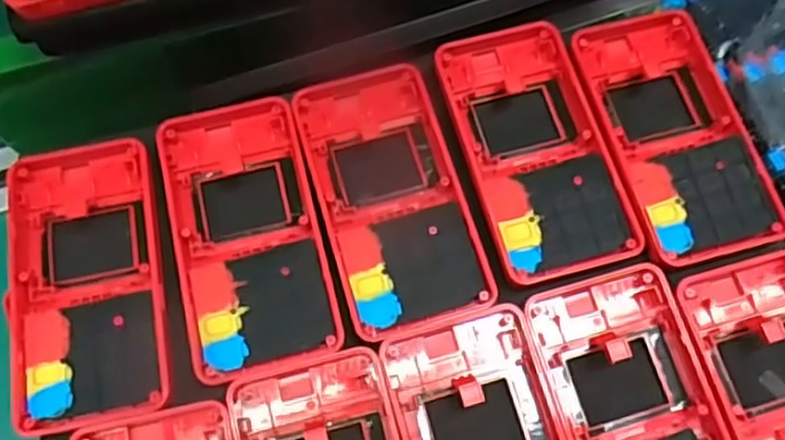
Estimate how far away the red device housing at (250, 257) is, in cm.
31.5
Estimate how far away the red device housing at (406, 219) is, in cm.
32.1
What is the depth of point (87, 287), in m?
0.302
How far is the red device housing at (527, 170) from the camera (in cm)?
33.0
